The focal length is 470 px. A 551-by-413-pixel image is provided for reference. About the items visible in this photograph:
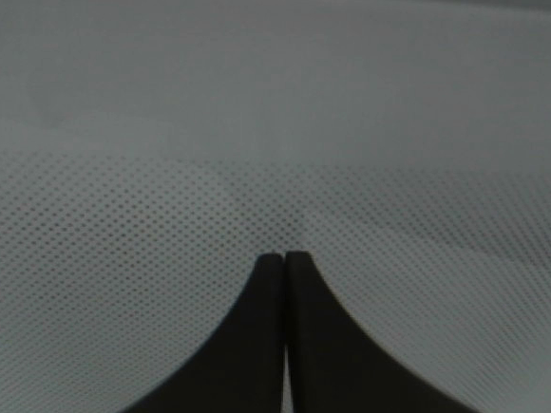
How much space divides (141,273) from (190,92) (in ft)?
0.261

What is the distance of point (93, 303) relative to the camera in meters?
0.205

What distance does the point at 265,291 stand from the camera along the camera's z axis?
9.7 cm

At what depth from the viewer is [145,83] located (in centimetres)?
17.4

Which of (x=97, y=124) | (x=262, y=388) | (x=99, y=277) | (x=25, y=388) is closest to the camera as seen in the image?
(x=262, y=388)

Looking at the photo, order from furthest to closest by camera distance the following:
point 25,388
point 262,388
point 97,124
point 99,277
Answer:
point 25,388, point 99,277, point 97,124, point 262,388

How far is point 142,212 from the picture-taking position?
0.621 ft

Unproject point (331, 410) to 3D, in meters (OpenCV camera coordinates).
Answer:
(0.007, 0.025, 0.060)

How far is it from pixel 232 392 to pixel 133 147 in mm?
133

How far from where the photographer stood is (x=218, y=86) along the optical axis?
0.177 metres

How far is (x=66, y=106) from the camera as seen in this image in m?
0.174

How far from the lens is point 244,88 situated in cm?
17.8

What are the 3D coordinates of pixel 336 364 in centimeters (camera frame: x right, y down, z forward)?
(0.9, 2.4, 7.3)

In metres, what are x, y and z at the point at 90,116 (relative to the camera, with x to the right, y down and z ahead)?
(-0.069, -0.034, 0.175)

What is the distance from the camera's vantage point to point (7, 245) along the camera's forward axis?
18.8 cm

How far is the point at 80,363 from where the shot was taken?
0.221 metres

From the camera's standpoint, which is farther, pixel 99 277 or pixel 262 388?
pixel 99 277

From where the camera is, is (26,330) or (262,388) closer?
(262,388)

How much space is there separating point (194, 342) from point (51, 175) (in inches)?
3.85

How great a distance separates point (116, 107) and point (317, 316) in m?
0.125

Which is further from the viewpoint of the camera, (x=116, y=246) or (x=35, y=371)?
(x=35, y=371)

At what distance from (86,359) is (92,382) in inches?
0.60
